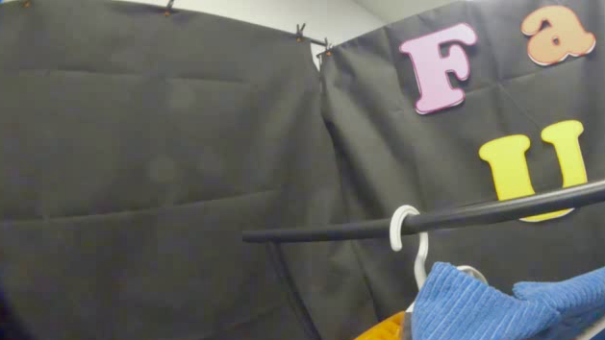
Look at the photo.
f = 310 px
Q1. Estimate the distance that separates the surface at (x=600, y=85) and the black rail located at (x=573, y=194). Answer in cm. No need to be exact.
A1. 84 centimeters

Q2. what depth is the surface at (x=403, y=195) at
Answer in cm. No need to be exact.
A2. 106 centimeters

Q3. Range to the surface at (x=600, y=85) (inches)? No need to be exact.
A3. 22 inches

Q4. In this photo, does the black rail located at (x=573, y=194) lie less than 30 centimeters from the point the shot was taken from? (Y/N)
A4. Y

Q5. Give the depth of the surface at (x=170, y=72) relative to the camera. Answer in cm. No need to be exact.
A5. 96 centimeters

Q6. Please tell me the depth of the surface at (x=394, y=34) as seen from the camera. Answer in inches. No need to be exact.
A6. 45 inches

